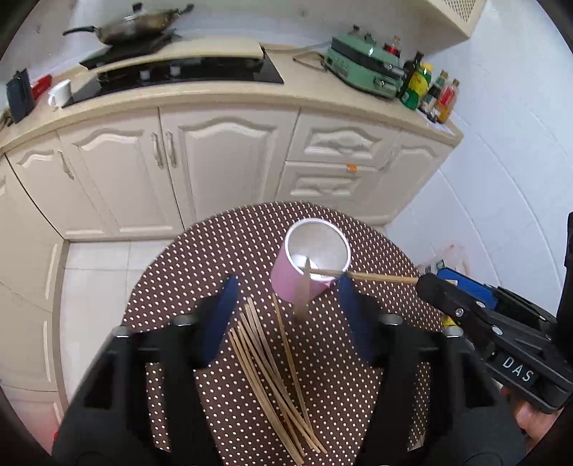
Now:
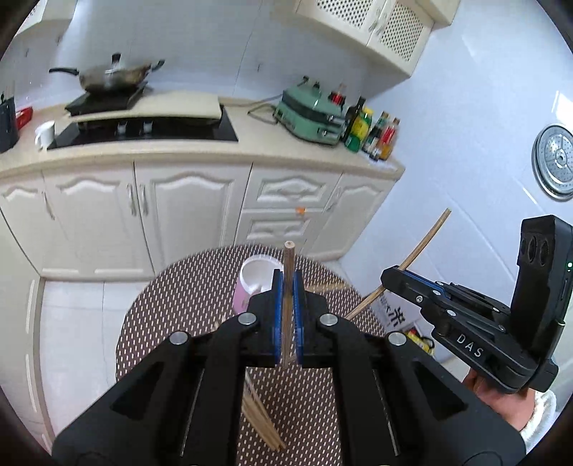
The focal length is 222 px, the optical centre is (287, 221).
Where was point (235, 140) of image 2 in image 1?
[280, 82]
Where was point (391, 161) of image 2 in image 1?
[449, 126]
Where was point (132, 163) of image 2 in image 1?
[157, 109]
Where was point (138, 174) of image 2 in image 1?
[164, 121]
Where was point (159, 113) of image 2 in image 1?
[188, 55]
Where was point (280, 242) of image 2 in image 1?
[326, 200]
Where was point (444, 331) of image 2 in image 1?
on the gripper
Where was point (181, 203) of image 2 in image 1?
[215, 153]
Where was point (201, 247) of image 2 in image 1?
[237, 202]
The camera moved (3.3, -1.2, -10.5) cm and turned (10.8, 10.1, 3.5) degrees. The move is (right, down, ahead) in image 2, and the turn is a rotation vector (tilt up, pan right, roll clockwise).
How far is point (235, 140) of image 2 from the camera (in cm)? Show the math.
Same point in image 1: (280, 82)
Lens distortion: too large to triangulate
Depth ≈ 72.4 cm
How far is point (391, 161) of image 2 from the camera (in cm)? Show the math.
Same point in image 1: (449, 126)
Lens distortion: too large to triangulate
Depth ≈ 112.1 cm
